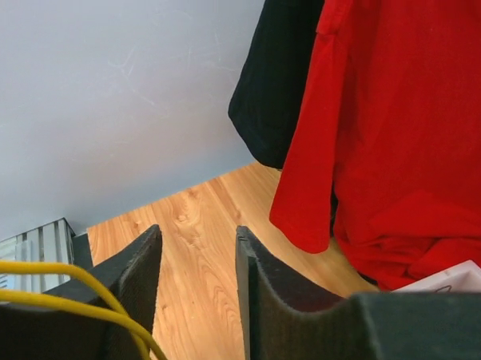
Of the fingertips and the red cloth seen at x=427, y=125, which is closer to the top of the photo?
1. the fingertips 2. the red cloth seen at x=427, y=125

2

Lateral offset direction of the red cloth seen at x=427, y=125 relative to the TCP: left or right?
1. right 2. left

1

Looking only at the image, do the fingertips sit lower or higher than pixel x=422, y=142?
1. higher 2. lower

2

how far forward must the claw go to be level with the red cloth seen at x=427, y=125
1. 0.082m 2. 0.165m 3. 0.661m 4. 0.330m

2

